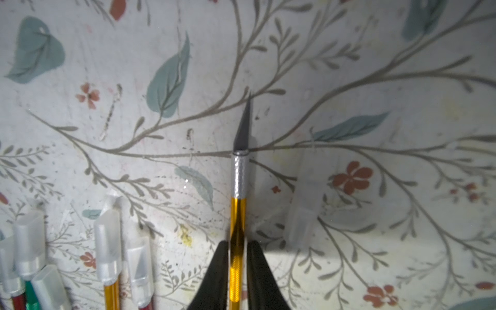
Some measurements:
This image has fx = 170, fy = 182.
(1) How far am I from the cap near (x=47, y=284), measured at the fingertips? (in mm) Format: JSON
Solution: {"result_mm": 137}
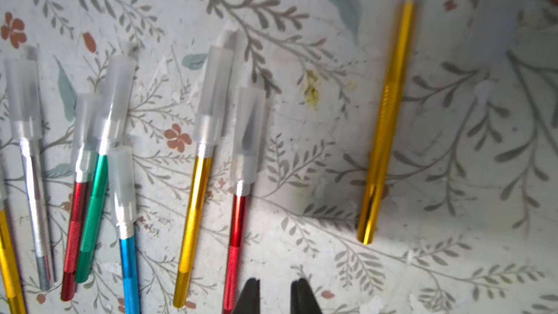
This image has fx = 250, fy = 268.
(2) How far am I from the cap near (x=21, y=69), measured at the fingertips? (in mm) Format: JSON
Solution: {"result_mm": 164}
